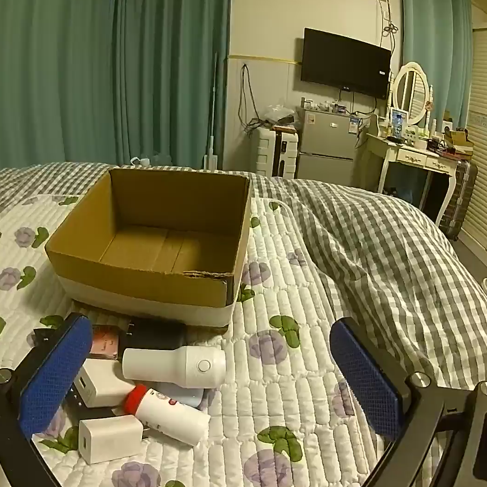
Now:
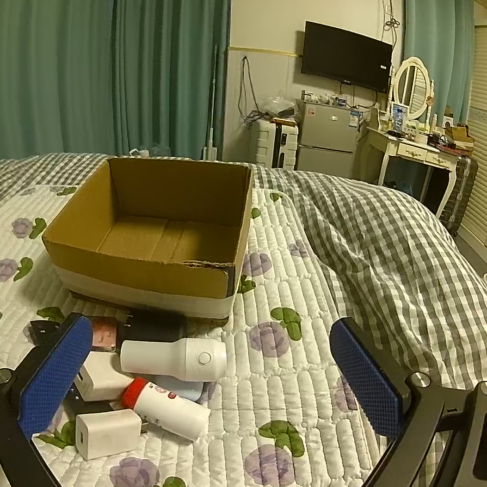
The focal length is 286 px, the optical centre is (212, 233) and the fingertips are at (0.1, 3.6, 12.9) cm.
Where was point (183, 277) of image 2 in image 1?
[183, 287]
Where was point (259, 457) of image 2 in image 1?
[258, 462]
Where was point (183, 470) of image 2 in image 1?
[183, 474]
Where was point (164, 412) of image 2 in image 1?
[165, 418]
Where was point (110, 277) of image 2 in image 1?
[112, 286]
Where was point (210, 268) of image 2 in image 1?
[210, 278]
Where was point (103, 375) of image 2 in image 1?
[105, 382]
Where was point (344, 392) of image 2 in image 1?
[341, 399]
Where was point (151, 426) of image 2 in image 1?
[153, 432]
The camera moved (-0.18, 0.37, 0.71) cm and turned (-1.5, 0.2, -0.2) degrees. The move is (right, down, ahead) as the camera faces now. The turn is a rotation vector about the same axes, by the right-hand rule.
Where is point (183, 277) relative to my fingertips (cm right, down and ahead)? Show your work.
Same point in image 1: (183, 287)
Lens distortion: small
With the camera's turn undone = (183, 287) rotated by (1.5, -0.2, 0.2) degrees = (182, 279)
Parallax in y = 279 - 277 = 2 px, too small to triangulate
Estimated depth ~ 26.5 cm
Right of the camera = (x - centre x) * depth / focal length = (183 - 212) * 26.5 / 286 = -2.7 cm
Down from the camera = (y - centre y) * depth / focal length = (277 - 233) * 26.5 / 286 = 4.1 cm
Offset = (right, down, depth) - fingertips = (-2.7, 4.1, 26.5) - (0.1, 3.6, 12.9) = (-2.8, 0.5, 13.6) cm
Between the fingers? no
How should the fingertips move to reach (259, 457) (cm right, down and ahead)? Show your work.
Same point in image 1: (258, 462)
Lens distortion: too large to triangulate
Estimated depth ~ 18.8 cm
Right of the camera ~ 4.0 cm
Down from the camera ~ 19.3 cm
Offset = (right, down, depth) - fingertips = (4.0, 19.3, 18.8) - (0.1, 3.6, 12.9) = (3.9, 15.7, 5.9) cm
Between the fingers? no
